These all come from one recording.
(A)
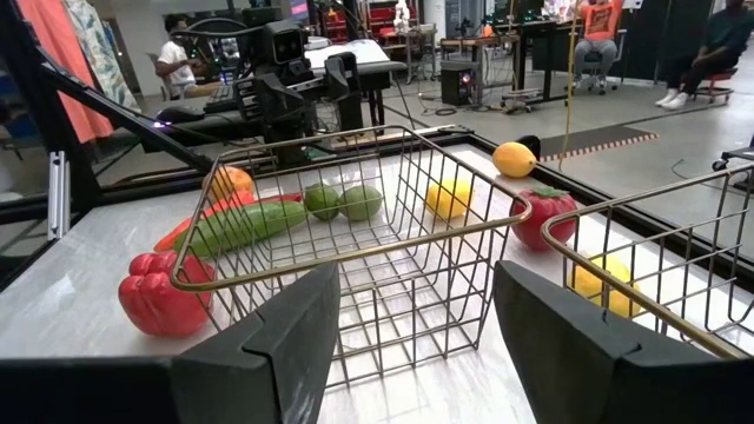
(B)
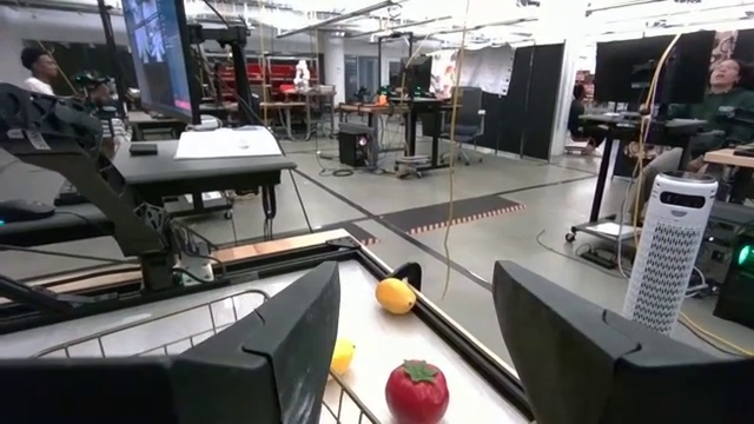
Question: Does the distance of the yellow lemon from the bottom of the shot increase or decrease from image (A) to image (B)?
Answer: decrease

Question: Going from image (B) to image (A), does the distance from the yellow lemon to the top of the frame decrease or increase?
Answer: decrease

